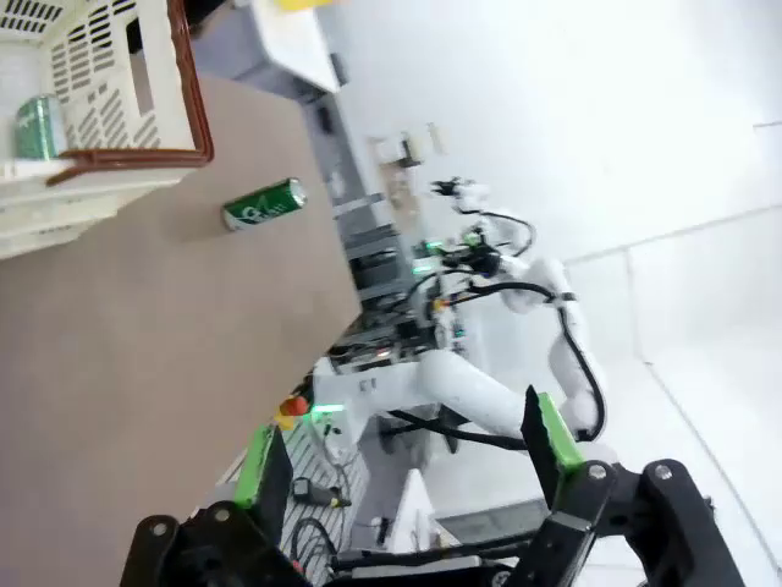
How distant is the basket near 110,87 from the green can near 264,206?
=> About 34.1 cm, straight-line.
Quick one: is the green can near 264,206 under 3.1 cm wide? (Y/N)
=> N
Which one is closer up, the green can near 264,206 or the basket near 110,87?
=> The basket is closer.
